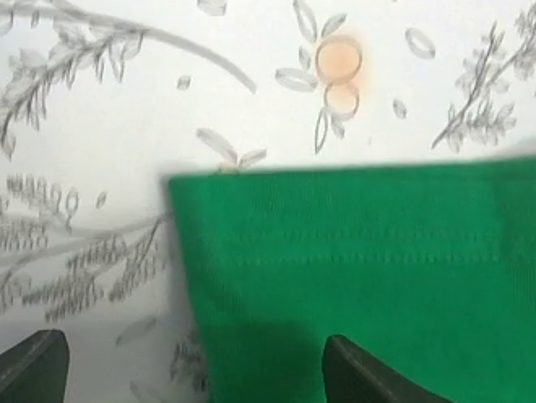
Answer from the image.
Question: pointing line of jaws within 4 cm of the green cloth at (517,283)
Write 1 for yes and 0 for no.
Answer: 0

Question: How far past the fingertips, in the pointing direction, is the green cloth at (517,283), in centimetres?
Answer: 2.6 cm ahead.

